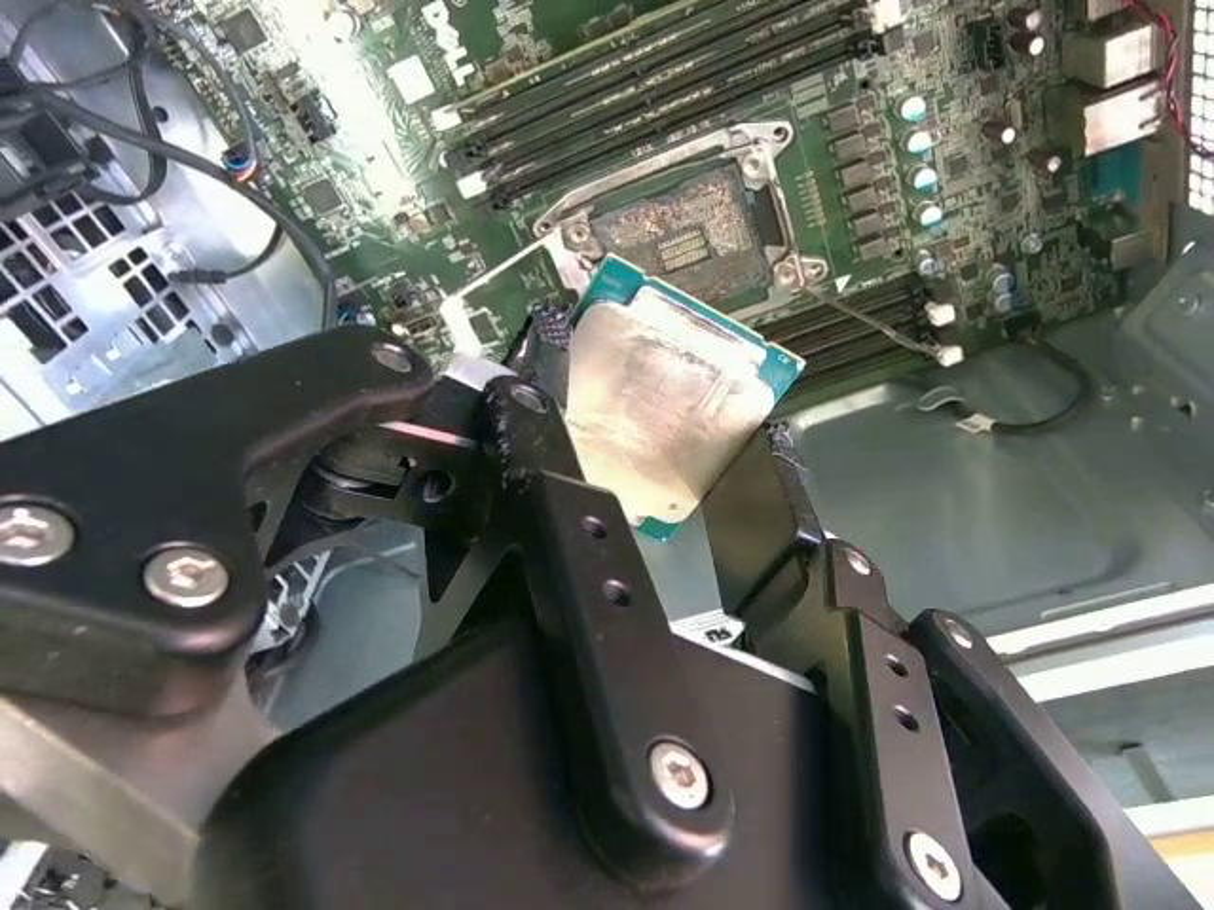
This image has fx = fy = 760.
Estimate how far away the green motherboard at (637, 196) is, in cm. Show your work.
Real size ≈ 32.3 cm
Edge pixels: (275, 196), (1135, 196)
Apparent size = 1135 - 275 = 860 px
Depth = focal length * real size / apparent size = 760 * 32.3 / 860 = 28.5 cm
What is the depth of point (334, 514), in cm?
10.1
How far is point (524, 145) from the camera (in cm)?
27.4
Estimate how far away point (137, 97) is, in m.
0.262
